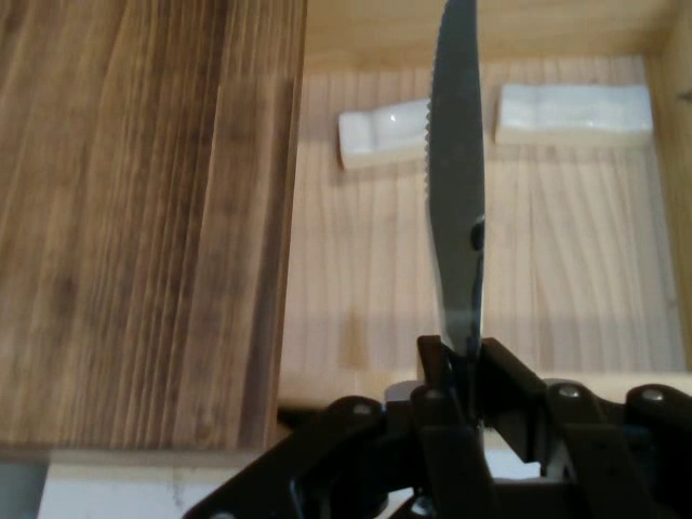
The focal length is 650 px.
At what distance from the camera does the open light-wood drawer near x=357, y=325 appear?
The camera is 456 mm from the open light-wood drawer near x=357, y=325.
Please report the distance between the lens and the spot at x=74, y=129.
Roughly 413 mm from the viewpoint.
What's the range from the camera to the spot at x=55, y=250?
Around 381 mm.
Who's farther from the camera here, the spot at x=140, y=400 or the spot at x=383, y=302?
I think the spot at x=383, y=302.
